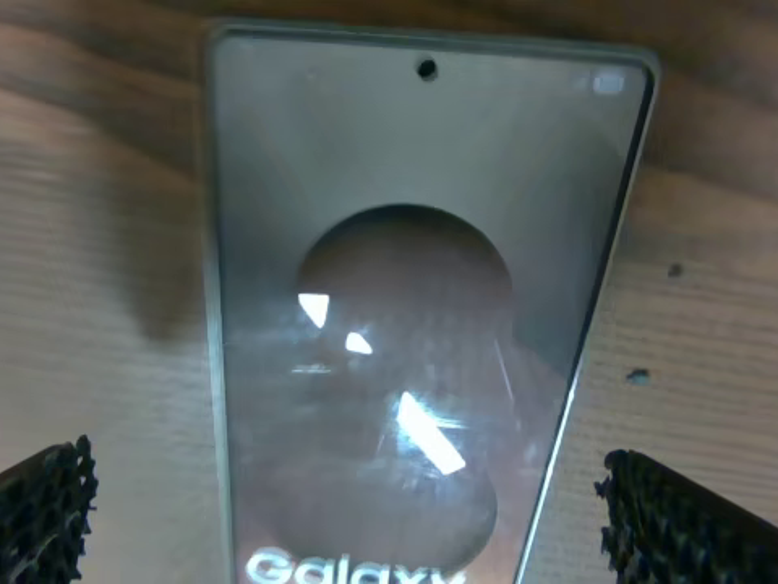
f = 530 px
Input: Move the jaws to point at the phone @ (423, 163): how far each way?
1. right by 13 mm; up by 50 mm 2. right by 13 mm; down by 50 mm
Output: 1
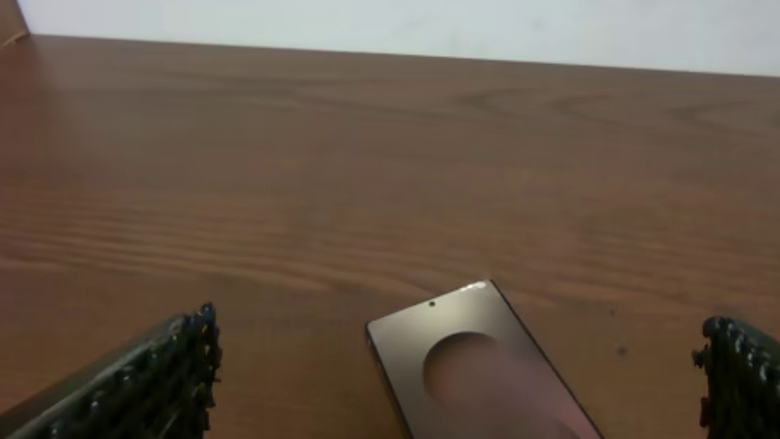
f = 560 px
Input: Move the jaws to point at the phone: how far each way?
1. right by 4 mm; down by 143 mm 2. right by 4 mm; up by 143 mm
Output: 1
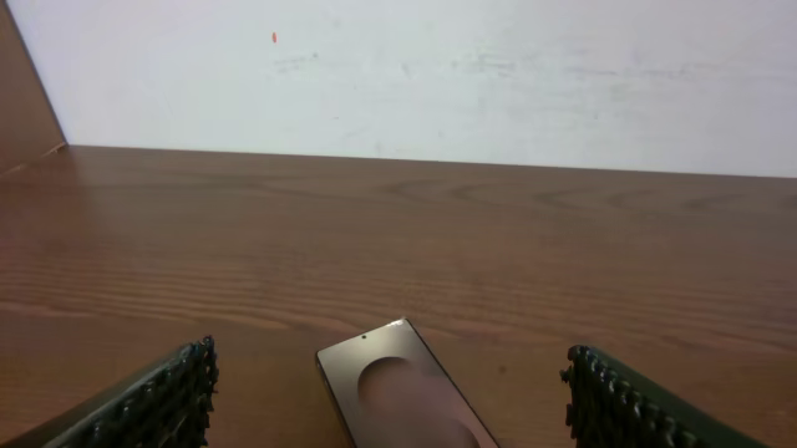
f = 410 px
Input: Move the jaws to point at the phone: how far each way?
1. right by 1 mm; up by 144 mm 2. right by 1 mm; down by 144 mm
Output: 2
